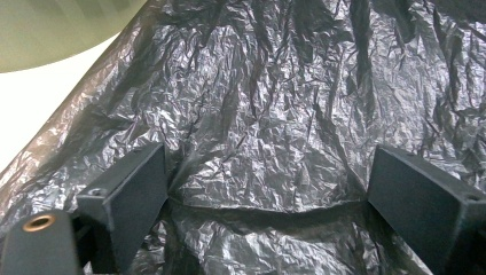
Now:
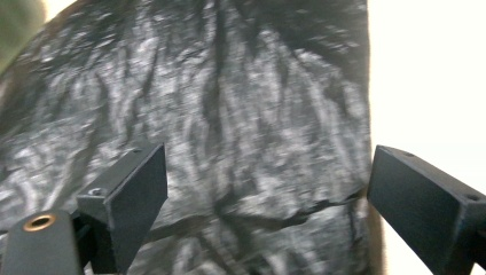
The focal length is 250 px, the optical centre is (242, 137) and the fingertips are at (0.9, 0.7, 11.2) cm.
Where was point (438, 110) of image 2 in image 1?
out of view
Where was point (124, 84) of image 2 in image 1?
[256, 46]
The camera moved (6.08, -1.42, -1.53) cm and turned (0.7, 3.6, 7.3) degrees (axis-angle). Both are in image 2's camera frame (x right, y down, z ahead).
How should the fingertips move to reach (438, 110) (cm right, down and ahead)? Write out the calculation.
In image 1: out of view, so can't triangulate
Estimated depth ~ 13.9 cm
Right of the camera = (x - centre x) * depth / focal length = (438 - 242) * 13.9 / 250 = 10.9 cm
Down from the camera = (y - centre y) * depth / focal length = (110 - 137) * 13.9 / 250 = -1.5 cm
From the fingertips = (right, down, depth) - fingertips = (10.9, -1.5, 13.9) - (0.9, 0.7, 11.2) = (10.0, -2.2, 2.7) cm
Between the fingers? no
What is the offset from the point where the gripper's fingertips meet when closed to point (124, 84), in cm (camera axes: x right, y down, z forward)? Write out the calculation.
In image 1: (256, 46)
Lens distortion: small
With the camera's turn undone = (256, 46) rotated by (-0.7, -3.6, -7.3) degrees = (229, 49)
Shift in x = 229 - 124 = 105 px
Pixels from centre = 229 - 242 = -13 px
Depth = (focal length * move right - pixels from centre * move ahead) / shift = (250 * 6.08 - (-13) * (-1.53)) / 105 = (1520 - 19.89) / 105 = 1500.11 / 105 = 14.3 cm
Right of the camera = (x - centre x) * depth / focal length = (124 - 242) * 14.3 / 250 = -6.7 cm
Down from the camera = (y - centre y) * depth / focal length = (84 - 137) * 14.3 / 250 = -3.0 cm
From the fingertips = (right, down, depth) - fingertips = (-6.7, -3.0, 14.3) - (0.9, 0.7, 11.2) = (-7.6, -3.7, 3.1) cm
Between the fingers? no
